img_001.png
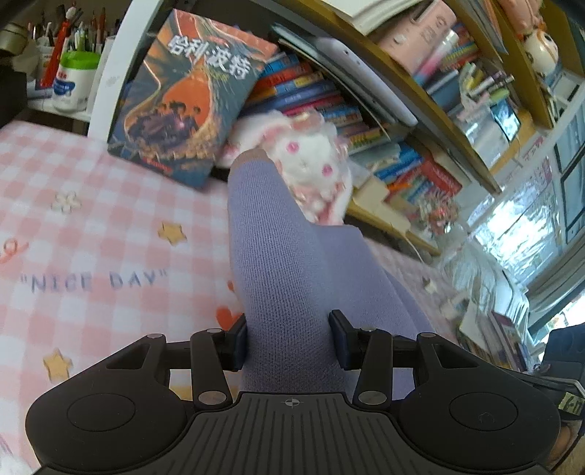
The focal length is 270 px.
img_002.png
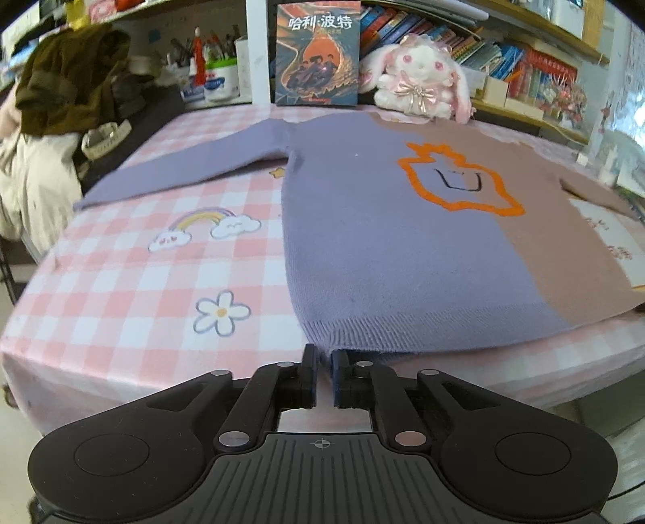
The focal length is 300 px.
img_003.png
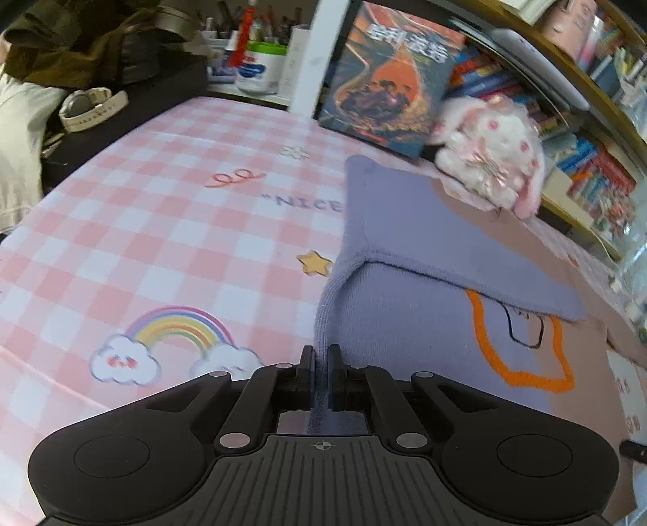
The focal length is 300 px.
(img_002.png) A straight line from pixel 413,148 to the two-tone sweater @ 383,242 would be 21.6 centimeters long.
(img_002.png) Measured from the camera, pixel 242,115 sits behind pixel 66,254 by 26.1 centimeters.
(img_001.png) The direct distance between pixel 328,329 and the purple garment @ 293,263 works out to 3.7 centimeters.
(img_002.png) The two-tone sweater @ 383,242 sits 23.1 centimeters from the camera.
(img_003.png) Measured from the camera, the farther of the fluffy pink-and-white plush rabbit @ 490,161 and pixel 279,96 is pixel 279,96.
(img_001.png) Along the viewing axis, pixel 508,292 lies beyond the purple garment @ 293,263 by 139.6 centimeters.
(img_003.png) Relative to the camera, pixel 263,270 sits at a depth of 20.4 centimeters.
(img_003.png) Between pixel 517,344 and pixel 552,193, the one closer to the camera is pixel 517,344.
